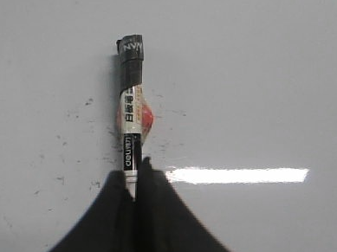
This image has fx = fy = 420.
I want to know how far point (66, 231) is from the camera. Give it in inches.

13.1

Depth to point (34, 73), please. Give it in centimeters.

35.2

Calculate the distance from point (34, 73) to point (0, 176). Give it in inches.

3.5

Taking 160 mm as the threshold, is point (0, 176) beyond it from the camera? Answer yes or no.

Yes.

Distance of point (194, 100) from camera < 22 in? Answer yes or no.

Yes.

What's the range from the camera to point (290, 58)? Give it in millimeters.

371

